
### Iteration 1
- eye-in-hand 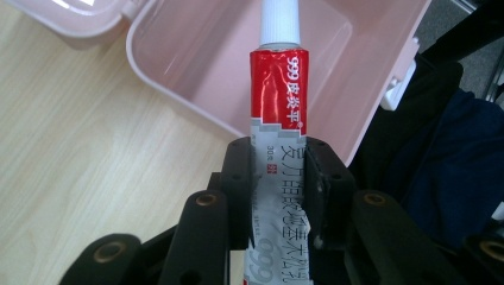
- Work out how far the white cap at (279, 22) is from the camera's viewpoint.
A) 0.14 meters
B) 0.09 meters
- B
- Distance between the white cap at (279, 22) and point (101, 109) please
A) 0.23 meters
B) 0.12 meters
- A
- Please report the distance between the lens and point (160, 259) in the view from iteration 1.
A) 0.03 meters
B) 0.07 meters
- B

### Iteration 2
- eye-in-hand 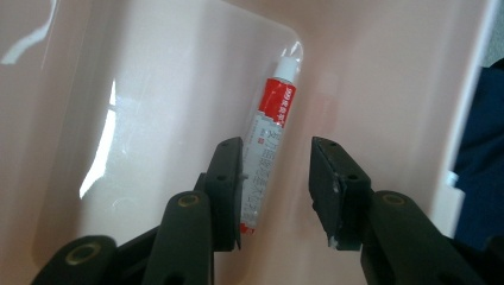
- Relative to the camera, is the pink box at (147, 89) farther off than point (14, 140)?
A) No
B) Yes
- B
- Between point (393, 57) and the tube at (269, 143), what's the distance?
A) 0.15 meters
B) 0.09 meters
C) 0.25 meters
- B
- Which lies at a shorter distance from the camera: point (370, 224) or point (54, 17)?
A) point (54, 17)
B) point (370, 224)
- B
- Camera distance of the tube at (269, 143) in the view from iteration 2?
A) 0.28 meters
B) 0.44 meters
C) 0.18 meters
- C
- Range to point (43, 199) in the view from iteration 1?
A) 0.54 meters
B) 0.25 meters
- B
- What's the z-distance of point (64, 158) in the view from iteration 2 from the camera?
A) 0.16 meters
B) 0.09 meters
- A
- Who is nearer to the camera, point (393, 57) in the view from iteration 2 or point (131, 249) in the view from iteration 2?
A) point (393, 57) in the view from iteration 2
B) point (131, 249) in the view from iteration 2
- B
